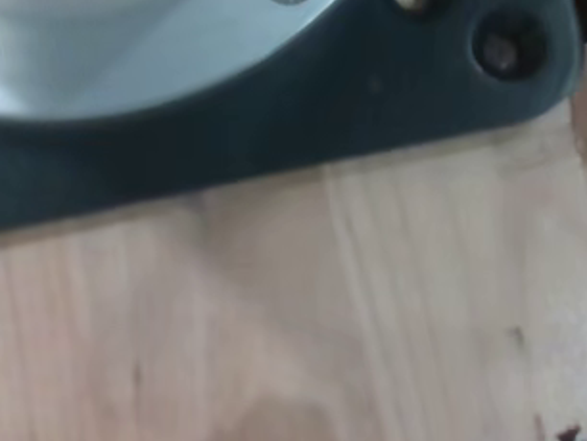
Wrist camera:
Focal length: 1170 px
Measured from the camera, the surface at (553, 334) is 187 mm away.
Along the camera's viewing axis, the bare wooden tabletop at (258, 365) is 181 mm out.
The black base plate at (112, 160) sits 175 mm from the camera.
